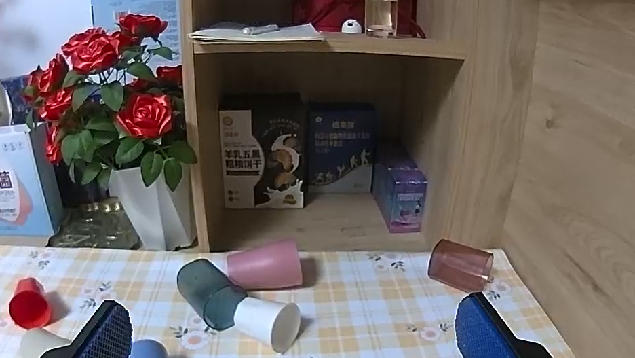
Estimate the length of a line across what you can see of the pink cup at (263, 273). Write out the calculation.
True size: about 6.5 cm
Opposite edges: (260, 247), (266, 290)
Size in the image = sqrt((266 - 260)^2 + (290 - 247)^2) = 43 px
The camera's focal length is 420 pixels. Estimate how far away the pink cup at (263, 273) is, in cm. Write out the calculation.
Depth = focal length * true size / size in the image = 420 * 6.5 / 43 = 63.5 cm
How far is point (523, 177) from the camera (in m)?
0.641
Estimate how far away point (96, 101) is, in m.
0.559
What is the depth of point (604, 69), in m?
0.410
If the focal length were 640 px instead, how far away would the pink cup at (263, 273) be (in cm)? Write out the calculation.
Depth = focal length * true size / size in the image = 640 * 6.5 / 43 = 96.7 cm
